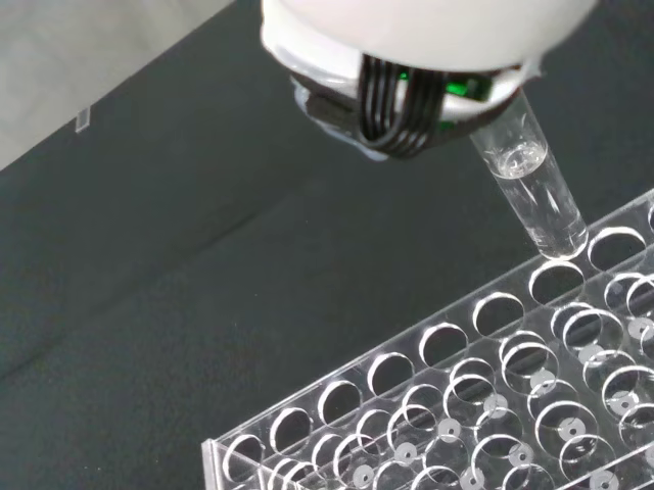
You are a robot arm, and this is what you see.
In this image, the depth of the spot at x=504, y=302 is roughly 31.4 centimeters.
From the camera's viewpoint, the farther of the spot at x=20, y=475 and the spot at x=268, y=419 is the spot at x=20, y=475.
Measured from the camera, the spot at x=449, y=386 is 29.7 centimeters away.
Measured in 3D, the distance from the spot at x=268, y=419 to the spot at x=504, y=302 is 13.1 centimeters.
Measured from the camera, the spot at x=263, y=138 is 50.5 centimeters away.
